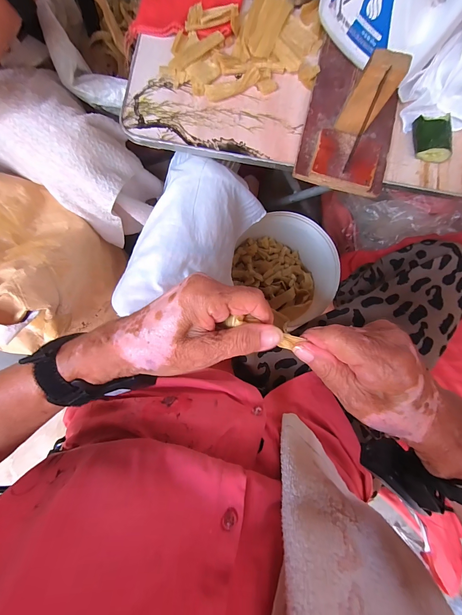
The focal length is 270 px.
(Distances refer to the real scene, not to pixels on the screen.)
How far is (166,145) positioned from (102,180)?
4.62 inches

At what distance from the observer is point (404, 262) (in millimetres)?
408

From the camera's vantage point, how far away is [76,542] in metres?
0.172

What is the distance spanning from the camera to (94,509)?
0.624 feet

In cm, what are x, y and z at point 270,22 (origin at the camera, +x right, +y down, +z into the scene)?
(5.4, -39.5, 37.8)

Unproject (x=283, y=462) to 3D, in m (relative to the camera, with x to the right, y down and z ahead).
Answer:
(0.046, 0.137, 0.241)

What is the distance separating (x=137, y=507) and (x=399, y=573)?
218mm

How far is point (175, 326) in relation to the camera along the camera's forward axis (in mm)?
178

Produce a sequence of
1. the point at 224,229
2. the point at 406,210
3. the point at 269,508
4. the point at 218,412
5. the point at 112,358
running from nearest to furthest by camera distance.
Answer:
the point at 112,358
the point at 269,508
the point at 218,412
the point at 224,229
the point at 406,210

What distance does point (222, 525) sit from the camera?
0.658 ft

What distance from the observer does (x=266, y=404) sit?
1.020ft

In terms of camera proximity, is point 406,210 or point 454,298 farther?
point 406,210

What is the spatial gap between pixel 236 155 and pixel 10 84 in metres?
0.381

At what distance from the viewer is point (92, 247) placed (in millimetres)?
477

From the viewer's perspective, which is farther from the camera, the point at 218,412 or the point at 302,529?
the point at 218,412

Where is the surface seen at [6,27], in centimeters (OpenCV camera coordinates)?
(-27.4, -34.2, 33.3)

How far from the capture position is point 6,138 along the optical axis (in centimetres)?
42.3

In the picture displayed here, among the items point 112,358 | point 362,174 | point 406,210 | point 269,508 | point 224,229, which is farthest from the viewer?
point 406,210

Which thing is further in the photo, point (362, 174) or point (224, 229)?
point (224, 229)

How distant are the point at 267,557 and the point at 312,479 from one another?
0.065 metres

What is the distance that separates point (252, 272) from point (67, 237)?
399 millimetres

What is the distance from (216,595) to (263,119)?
1.628ft

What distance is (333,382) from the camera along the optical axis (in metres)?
0.191
